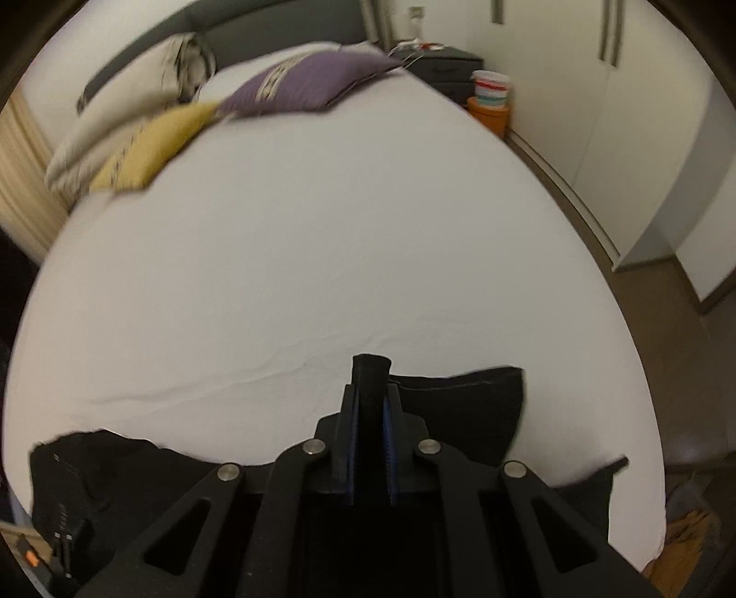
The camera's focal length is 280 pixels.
distance from the surface at x=535, y=334 to the surface at x=299, y=264 - 10.6 in.
distance from the surface at x=413, y=198 to the surface at x=572, y=276 - 9.0 in.
distance from the surface at x=454, y=177 to the surface at x=495, y=203 - 3.0 in.
depth gap the surface at x=495, y=203 vs the surface at x=572, y=276 - 2.5 in.
the surface at x=163, y=451 distance from viewpoint - 8.3 in.
